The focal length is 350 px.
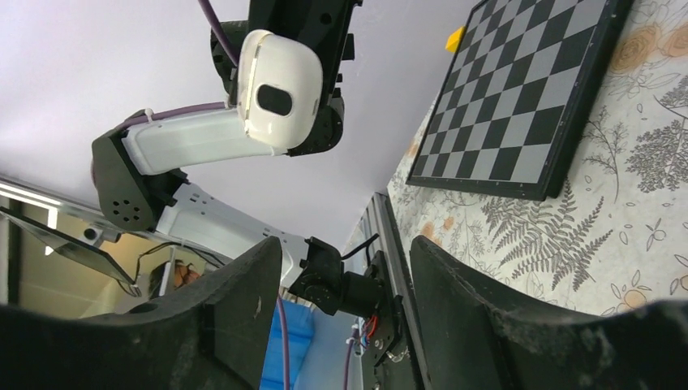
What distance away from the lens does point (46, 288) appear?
3.042 meters

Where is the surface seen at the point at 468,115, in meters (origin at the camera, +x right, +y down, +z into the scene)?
(0.158, -0.108, 0.456)

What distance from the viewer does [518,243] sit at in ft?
1.050

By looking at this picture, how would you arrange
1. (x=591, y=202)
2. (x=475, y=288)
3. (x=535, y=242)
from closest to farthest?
(x=475, y=288) < (x=591, y=202) < (x=535, y=242)

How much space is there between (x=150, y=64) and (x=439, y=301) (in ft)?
2.462

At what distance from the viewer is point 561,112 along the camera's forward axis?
0.297m

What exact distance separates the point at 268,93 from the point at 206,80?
0.594 meters

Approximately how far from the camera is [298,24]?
0.817 ft

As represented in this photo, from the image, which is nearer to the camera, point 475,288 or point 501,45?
point 475,288

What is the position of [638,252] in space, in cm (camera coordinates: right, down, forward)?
(18.3, 3.3, 21.8)

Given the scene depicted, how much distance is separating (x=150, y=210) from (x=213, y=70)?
0.370 meters

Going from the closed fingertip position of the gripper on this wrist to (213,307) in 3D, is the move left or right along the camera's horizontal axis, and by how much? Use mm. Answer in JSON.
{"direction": "left", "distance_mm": 28}

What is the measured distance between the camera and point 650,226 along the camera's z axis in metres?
0.217

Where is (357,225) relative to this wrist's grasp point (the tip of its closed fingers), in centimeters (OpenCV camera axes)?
(2.5, 4.6, 70.7)

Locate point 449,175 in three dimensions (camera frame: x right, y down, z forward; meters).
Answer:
(0.132, -0.030, 0.451)

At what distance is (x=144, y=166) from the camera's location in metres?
0.400

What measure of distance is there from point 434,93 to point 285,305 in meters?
0.614

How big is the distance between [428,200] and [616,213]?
30.0cm

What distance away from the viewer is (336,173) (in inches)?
31.07

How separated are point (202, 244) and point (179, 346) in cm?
43.8

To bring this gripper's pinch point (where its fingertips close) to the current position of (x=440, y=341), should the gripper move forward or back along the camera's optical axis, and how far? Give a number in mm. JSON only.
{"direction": "back", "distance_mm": 48}

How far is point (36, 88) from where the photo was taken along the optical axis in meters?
0.682

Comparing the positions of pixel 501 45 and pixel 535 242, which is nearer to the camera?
pixel 535 242

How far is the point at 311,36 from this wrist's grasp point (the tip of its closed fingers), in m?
0.148

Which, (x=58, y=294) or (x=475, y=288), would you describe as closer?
(x=475, y=288)

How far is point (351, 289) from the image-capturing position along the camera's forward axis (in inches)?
20.77

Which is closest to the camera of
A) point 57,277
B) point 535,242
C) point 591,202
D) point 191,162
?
point 591,202
